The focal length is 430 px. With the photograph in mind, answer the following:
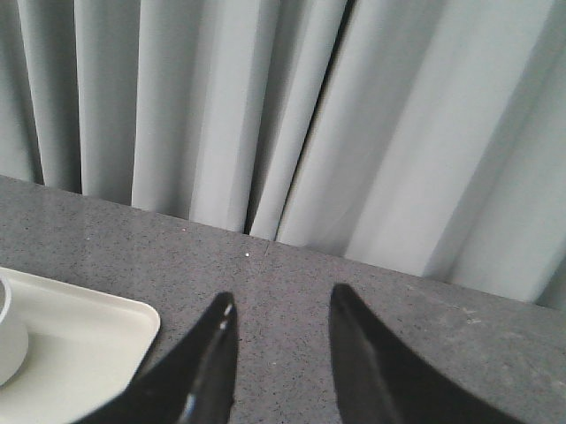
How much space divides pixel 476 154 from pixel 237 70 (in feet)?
1.084

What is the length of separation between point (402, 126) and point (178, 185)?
14.07 inches

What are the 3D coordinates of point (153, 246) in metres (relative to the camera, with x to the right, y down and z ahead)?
(-0.181, 0.064, 0.622)

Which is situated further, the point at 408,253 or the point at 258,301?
the point at 408,253

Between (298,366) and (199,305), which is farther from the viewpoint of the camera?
(199,305)

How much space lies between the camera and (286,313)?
0.555 metres

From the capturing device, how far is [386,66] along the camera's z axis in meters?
0.564

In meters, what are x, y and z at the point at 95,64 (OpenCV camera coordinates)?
(-0.258, -0.192, 0.611)

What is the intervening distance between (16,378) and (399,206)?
1.696 ft

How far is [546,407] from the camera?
502mm

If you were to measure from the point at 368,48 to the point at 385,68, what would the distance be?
1.69 inches

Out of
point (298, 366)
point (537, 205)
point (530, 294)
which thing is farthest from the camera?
point (530, 294)

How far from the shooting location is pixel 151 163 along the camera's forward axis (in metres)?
0.661

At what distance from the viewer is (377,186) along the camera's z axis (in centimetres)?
66.4

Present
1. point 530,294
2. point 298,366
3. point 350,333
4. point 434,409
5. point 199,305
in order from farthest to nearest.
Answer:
point 530,294 → point 199,305 → point 298,366 → point 350,333 → point 434,409

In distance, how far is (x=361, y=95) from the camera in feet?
1.870

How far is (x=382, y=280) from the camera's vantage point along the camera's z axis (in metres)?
0.650

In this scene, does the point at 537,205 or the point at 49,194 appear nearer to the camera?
the point at 537,205

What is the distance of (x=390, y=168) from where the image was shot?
642mm

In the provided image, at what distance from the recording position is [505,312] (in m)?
0.639

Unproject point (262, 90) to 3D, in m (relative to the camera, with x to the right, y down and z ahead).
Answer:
(-0.024, -0.149, 0.583)

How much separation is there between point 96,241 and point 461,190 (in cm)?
50.8

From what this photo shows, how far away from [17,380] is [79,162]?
1.308ft
